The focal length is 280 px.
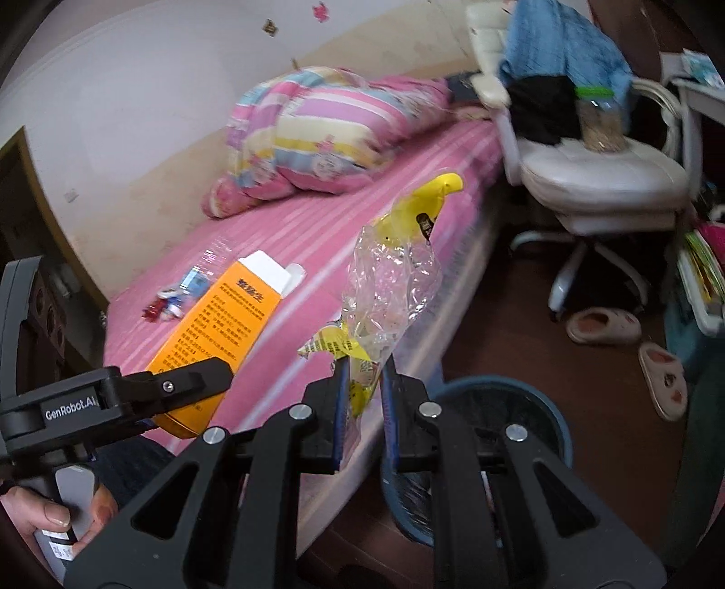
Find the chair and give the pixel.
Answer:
[603,177]

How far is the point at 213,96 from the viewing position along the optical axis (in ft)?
5.224

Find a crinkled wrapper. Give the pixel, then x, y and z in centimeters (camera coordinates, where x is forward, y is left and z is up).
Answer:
(392, 290), at (10.8, -1.1, 0.0)

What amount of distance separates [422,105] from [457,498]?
41.74 inches

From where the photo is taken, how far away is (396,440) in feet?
0.225

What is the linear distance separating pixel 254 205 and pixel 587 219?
1132 mm

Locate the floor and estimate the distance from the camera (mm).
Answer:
(512, 345), 733 mm

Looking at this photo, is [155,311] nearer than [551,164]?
No

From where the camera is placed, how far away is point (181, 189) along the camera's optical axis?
1615 mm

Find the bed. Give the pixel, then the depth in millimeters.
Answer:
(317, 227), 588 millimeters

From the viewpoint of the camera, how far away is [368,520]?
0.512 meters

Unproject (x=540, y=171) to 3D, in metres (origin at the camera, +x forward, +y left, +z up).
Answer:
(0.489, -0.391, 0.264)

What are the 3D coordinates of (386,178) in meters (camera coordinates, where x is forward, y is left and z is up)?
(0.693, -0.059, 0.295)

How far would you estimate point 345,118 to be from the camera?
2.076 ft

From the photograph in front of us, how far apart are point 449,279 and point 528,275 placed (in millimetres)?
494

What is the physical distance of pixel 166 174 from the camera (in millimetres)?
1500

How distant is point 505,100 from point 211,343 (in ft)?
2.240

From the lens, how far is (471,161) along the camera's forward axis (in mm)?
705

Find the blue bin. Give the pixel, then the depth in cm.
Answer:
(535, 399), 33.5 cm

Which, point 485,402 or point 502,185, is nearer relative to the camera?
point 485,402

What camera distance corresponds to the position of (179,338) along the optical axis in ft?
0.419
